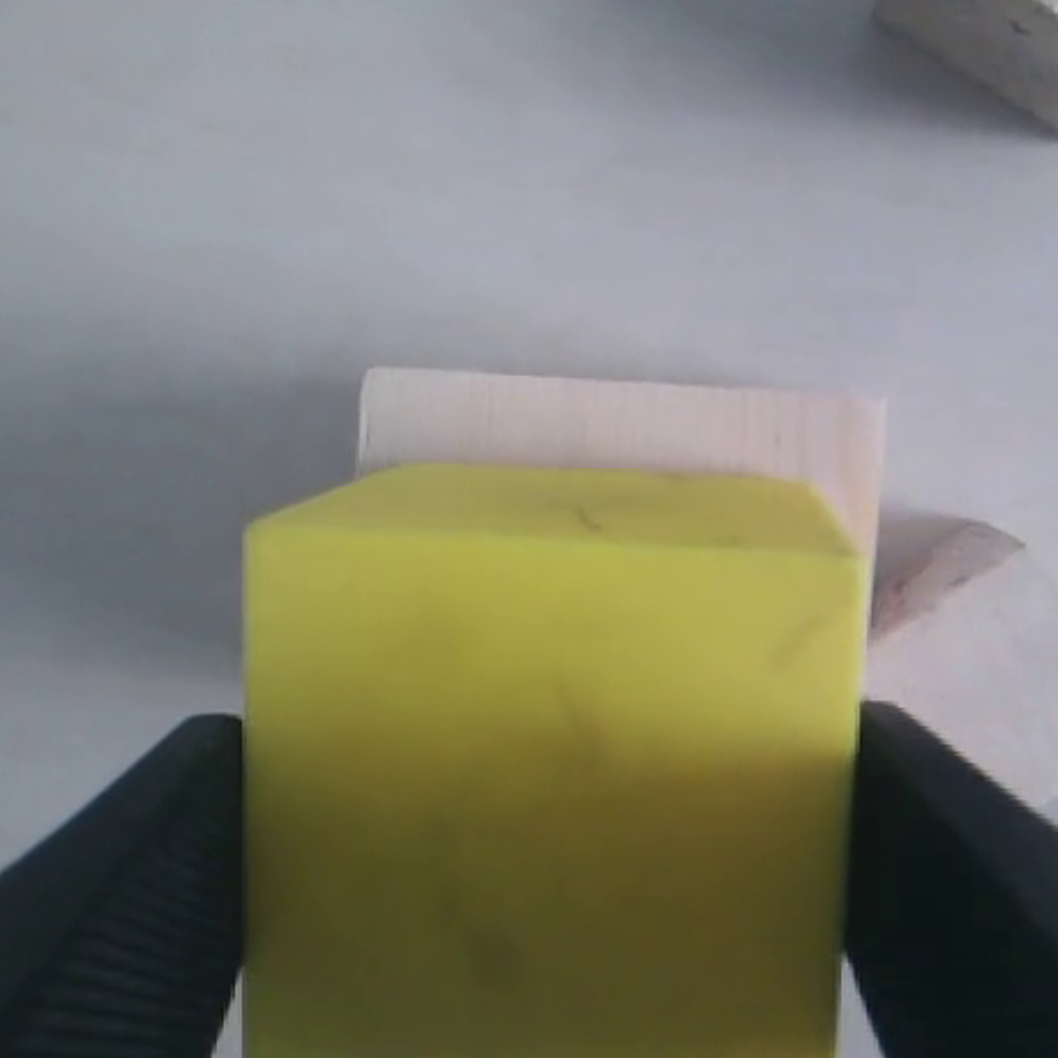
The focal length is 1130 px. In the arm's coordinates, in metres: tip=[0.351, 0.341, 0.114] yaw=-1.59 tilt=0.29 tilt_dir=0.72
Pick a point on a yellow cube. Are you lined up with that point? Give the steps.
Yellow cube: at (554, 720)
Where the gripper would land: (642, 550)
Offset right in the picture ≈ 0.004 m
Offset up in the picture ≈ 0.015 m, after correcting for the viewing angle (in raw pixels, the point is below the landing spot)
Picture right, in the arm's axes = (cos(yaw), sin(yaw)) = (cos(-1.59), sin(-1.59)) = (-0.019, -1.000)
Picture up, in the arm's axes = (-sin(yaw), cos(yaw)) = (1.000, -0.019)
Move = offset right × picture right + offset up × picture up = 0.004 × (-0.019, -1.000) + 0.015 × (1.000, -0.019) = (0.015, -0.004) m
Goal = tip + move = (0.351, 0.341) + (0.015, -0.004) = (0.366, 0.337) m
Distance to move = √(0.015² + (-0.004)²) = 0.016 m
Lined up (within 0.02 m)? 0.016 < 0.02, so yes
